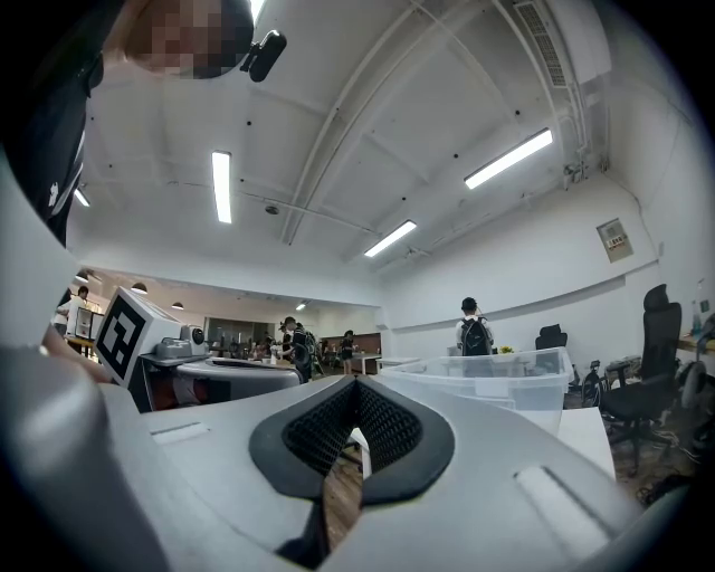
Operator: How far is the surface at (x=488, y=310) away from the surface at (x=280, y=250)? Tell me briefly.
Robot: Around 4.44 metres, point to point.
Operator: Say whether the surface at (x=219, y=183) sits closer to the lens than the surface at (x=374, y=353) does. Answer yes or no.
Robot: yes
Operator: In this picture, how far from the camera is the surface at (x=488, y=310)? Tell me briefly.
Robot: 2.53 metres or so.
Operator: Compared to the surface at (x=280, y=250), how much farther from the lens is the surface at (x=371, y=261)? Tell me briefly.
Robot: That's about 1.02 metres.
